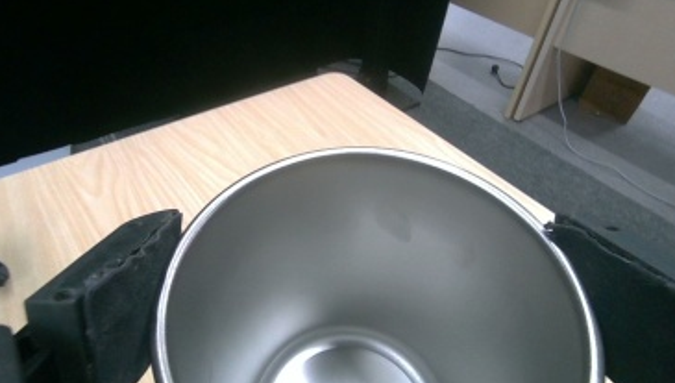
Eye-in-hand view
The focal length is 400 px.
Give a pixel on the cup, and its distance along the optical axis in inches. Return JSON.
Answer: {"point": [378, 291], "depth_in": 4.6}
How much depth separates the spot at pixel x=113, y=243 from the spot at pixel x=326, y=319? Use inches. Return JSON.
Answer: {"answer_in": 1.8}
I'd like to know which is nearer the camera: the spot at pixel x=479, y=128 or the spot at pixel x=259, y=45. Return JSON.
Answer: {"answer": "spot at pixel x=259, y=45"}
